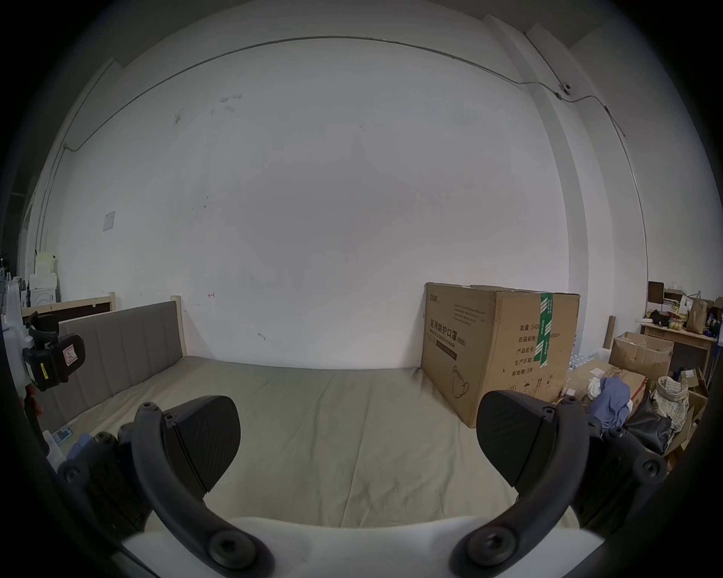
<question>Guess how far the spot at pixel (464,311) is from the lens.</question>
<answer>I'd estimate 30.0 in.</answer>
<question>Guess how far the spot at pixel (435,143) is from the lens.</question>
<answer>I'd estimate 43.7 in.</answer>
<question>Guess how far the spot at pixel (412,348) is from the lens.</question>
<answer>I'd estimate 47.1 in.</answer>
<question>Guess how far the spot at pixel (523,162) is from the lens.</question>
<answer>I'd estimate 45.6 in.</answer>
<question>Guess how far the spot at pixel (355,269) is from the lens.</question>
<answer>I'd estimate 44.8 in.</answer>
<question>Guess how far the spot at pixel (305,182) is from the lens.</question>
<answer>I'd estimate 42.5 in.</answer>
